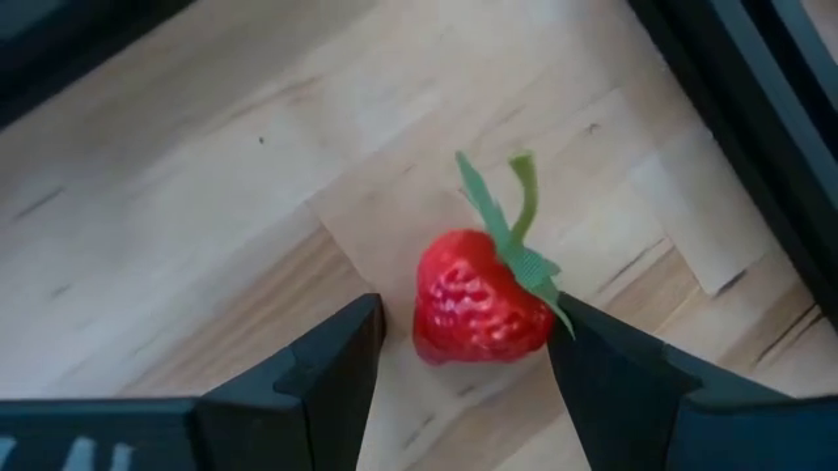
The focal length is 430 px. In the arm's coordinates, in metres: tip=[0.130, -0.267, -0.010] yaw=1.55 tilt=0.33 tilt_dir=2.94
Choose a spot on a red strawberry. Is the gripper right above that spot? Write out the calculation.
Red strawberry: at (482, 298)
Spot straight below the gripper: (463, 309)
Error right in the image ≈ 0.001 m
Error up in the image ≈ 0.006 m
Image right, in the arm's axes = (cos(yaw), sin(yaw)) = (cos(1.55), sin(1.55)) = (0.021, 1.000)
Image up, in the arm's axes = (-sin(yaw), cos(yaw)) = (-1.000, 0.021)
Move = error right × image right + error up × image up = 0.001 × (0.021, 1.000) + 0.006 × (-1.000, 0.021) = (-0.006, 0.001) m
Goal = tip + move = (0.130, -0.267) + (-0.006, 0.001) = (0.124, -0.266) m
Distance to move = √((-0.006)² + 0.001²) = 0.006 m
Lined up (within 0.02 m)? 0.006 < 0.02, so yes
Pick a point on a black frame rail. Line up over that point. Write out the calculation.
Black frame rail: at (733, 92)
Spot straight below the gripper: (463, 309)
Error right in the image ≈ 0.067 m
Error up in the image ≈ 0.055 m
Image right, in the arm's axes = (cos(yaw), sin(yaw)) = (cos(1.55), sin(1.55)) = (0.021, 1.000)
Image up, in the arm's axes = (-sin(yaw), cos(yaw)) = (-1.000, 0.021)
Move = error right × image right + error up × image up = 0.067 × (0.021, 1.000) + 0.055 × (-1.000, 0.021) = (-0.054, 0.068) m
Goal = tip + move = (0.130, -0.267) + (-0.054, 0.068) = (0.076, -0.199) m
Distance to move = √((-0.054)² + 0.068²) = 0.087 m
Lined up before moving (within 0.02 m)? 0.087 ≥ 0.02, so no
